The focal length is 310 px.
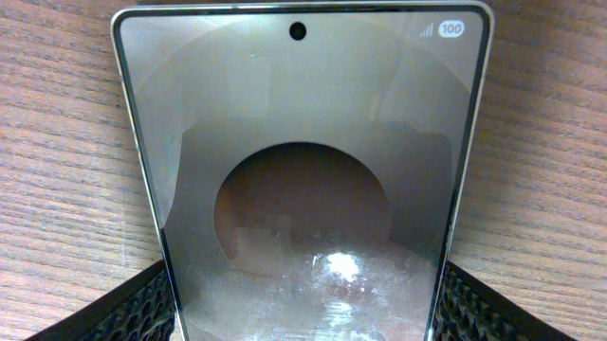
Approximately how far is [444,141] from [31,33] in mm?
104

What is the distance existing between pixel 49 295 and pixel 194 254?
0.056 metres

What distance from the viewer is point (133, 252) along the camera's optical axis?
0.095 metres

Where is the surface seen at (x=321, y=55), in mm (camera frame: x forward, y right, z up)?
(72, 4, 27)

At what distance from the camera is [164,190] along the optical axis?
8.6 cm

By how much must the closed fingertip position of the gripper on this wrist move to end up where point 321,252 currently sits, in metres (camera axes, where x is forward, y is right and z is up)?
(-0.004, 0.005, 0.010)

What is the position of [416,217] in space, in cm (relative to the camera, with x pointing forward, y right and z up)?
(8.7, 3.1, -1.3)

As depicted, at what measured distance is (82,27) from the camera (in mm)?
71

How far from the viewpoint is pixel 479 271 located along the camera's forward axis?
3.80 inches

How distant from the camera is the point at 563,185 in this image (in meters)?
0.085

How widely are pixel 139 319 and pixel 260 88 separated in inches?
2.62

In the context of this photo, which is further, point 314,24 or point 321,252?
point 321,252

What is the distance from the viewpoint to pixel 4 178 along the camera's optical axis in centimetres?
8.6

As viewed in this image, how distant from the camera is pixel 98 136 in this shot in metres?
0.081

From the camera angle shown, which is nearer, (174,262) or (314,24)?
(314,24)

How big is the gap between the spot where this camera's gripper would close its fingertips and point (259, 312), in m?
0.019

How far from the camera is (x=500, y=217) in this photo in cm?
8.9

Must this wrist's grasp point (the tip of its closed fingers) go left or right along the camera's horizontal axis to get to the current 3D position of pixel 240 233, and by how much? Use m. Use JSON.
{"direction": "left", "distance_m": 0.018}

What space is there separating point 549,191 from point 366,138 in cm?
5.6

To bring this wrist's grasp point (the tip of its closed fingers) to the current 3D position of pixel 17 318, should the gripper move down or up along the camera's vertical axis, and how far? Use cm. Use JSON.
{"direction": "down", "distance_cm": 1.8}

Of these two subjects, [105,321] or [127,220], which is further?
[127,220]

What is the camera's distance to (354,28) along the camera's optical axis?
6.9 centimetres

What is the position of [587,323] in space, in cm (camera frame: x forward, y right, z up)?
(10.4, 9.6, -5.2)

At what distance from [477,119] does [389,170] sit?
0.026m

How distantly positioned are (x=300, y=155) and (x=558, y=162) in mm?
70
